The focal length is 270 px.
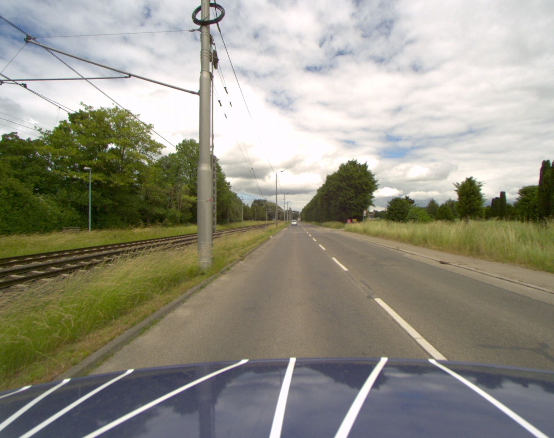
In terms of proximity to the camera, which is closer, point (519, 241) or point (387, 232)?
point (519, 241)

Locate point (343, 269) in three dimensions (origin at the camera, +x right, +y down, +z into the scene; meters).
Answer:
(2.30, 1.70, 8.94)

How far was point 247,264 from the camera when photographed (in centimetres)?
1084

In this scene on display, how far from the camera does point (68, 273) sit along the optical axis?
8.97 metres

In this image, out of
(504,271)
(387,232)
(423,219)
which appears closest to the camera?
(504,271)

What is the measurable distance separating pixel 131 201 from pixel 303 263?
3097 cm

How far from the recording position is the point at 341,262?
34.7ft

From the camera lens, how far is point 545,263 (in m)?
7.48

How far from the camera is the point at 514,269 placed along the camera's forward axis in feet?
26.0

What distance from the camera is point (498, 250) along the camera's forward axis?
30.4 ft

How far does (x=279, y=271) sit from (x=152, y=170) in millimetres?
28651

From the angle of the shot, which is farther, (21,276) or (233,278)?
(21,276)

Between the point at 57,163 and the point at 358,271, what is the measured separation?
3907cm

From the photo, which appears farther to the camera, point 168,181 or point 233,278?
point 168,181

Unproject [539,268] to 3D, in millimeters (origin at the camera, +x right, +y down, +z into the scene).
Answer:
(7784, 1467, 7447)

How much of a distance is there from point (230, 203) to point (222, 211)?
2.77 meters

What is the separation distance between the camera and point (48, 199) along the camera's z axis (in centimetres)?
2847

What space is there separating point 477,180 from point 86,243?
105 feet

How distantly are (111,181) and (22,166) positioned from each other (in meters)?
8.66

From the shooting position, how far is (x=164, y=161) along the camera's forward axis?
5748cm

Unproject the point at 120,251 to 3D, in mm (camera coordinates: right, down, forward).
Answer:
(-8663, 1822, 15786)

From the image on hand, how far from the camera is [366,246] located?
1596 centimetres

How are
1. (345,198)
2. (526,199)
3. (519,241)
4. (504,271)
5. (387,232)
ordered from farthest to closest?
(345,198), (526,199), (387,232), (519,241), (504,271)
